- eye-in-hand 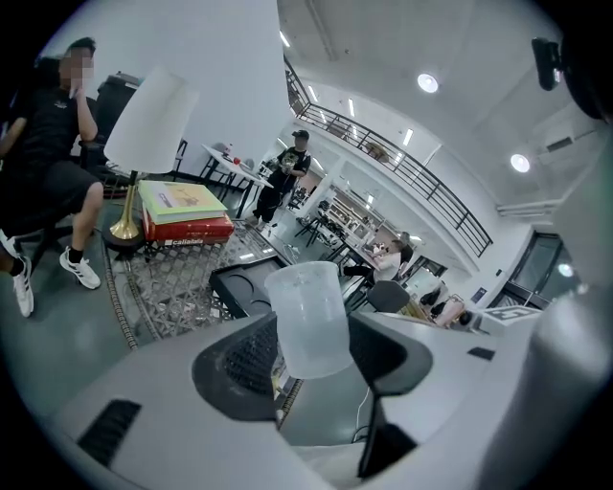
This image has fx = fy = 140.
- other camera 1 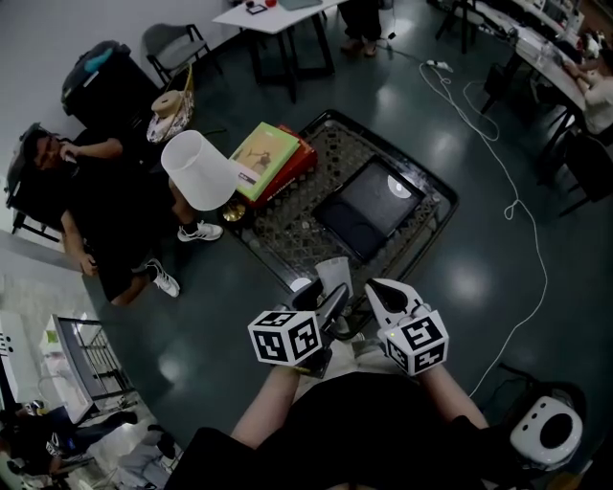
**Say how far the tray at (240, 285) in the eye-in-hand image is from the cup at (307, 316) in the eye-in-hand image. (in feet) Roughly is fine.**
Roughly 1 ft.

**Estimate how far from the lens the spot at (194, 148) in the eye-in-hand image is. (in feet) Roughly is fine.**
Roughly 5 ft.

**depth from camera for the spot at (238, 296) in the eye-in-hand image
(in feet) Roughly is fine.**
Roughly 1 ft.

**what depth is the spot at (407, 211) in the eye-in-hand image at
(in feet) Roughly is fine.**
Roughly 12 ft.

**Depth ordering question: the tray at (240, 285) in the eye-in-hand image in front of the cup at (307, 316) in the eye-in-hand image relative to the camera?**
Nope.

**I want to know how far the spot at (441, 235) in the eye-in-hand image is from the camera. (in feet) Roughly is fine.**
Roughly 10 ft.

